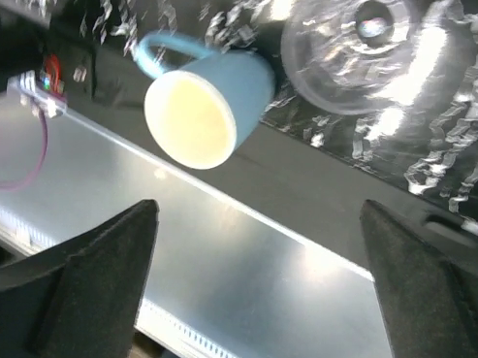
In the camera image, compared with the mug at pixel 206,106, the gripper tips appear lower.
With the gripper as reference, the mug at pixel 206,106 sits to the left.
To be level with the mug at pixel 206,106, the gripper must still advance 5.3 in.
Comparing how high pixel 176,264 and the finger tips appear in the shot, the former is lower.
